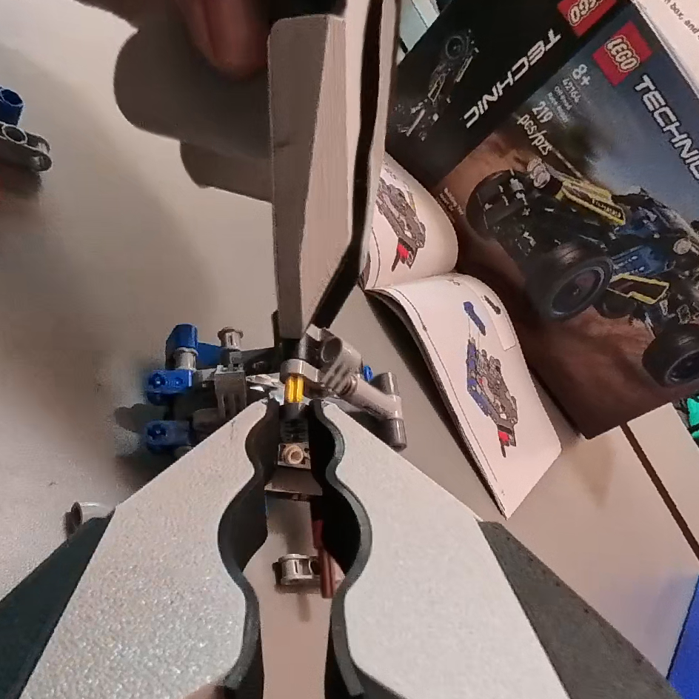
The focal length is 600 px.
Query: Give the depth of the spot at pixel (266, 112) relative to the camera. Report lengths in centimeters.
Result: 14.5 centimeters
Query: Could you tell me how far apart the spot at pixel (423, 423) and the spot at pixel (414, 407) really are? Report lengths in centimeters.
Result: 0.9 centimeters
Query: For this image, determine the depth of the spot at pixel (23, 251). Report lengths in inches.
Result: 7.1 inches
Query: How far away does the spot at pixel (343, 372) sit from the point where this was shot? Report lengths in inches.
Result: 6.3 inches
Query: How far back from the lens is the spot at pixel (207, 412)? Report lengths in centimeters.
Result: 16.2 centimeters
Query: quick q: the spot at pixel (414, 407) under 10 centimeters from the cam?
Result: no
